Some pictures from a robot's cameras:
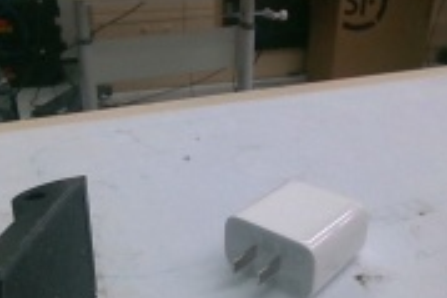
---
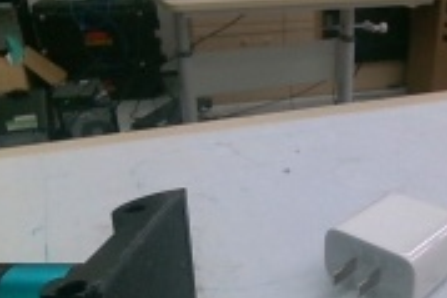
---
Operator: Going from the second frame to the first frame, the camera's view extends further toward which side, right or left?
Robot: right
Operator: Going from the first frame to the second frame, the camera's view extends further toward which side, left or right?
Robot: left
